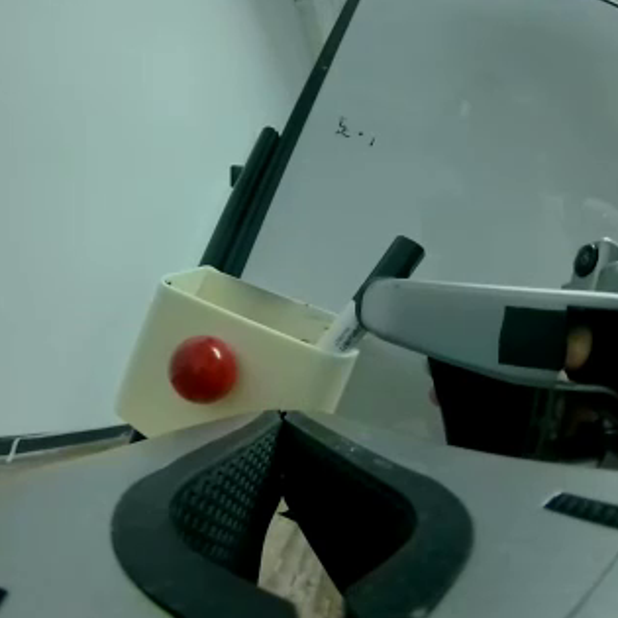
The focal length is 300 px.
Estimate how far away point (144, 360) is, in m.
0.15
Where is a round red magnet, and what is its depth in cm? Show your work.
Pixel: (205, 365)
Edges: (169, 369), (236, 369)
Apparent span = 236 - 169 = 67 px
Actual span ~ 2.9 cm
Distance from the camera = focal length * actual span / apparent span = 300 * 2.9 / 67 = 13.0 cm
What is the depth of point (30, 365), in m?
0.99
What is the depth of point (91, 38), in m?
0.89
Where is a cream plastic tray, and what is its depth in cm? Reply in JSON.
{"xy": [240, 338], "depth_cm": 14.0}
